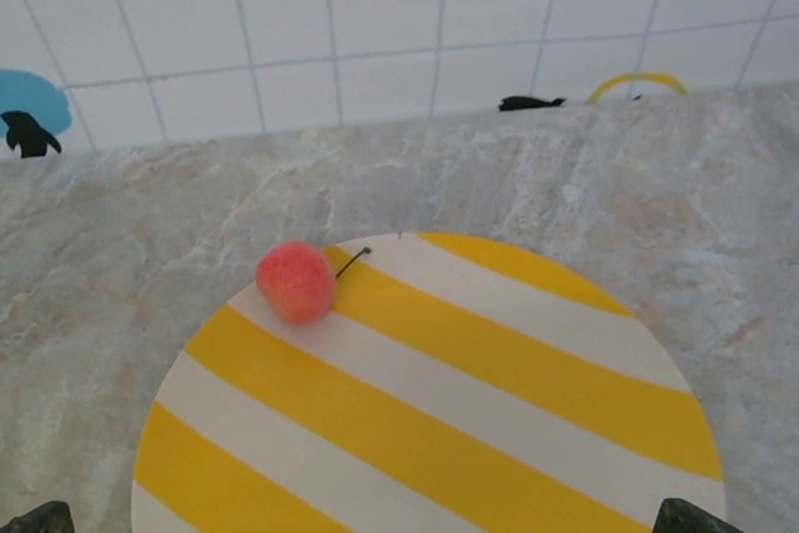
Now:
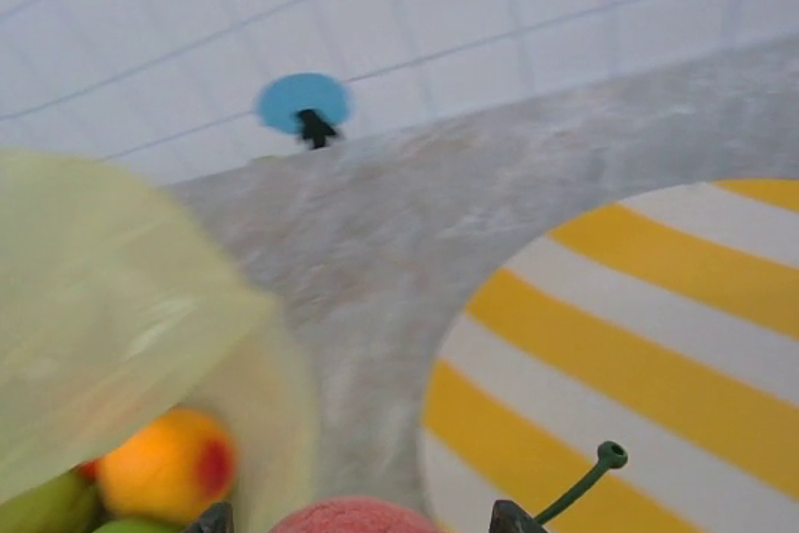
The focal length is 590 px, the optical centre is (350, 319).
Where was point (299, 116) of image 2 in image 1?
[6, 118]
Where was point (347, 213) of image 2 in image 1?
[62, 235]
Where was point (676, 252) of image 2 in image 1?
[385, 296]
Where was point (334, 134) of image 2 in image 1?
[52, 143]
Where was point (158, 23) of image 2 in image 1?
out of view
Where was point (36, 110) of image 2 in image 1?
out of view
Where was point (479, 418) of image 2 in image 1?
[197, 465]
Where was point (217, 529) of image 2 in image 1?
on the gripper
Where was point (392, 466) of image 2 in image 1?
[100, 526]
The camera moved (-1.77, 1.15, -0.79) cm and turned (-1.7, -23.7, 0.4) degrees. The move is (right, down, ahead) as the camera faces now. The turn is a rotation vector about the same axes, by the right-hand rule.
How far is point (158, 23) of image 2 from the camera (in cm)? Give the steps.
In image 1: out of view, so can't triangulate
Estimated depth ≈ 46.9 cm
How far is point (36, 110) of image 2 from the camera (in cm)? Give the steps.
In image 1: out of view, so can't triangulate
Estimated depth ≈ 57.6 cm
